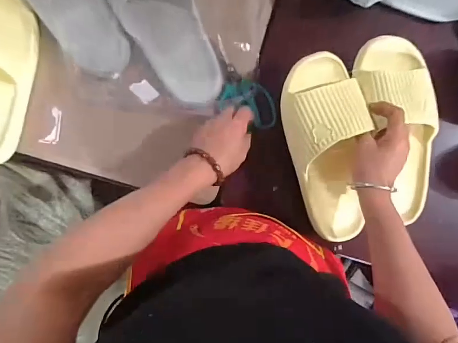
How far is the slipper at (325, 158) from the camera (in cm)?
44.5
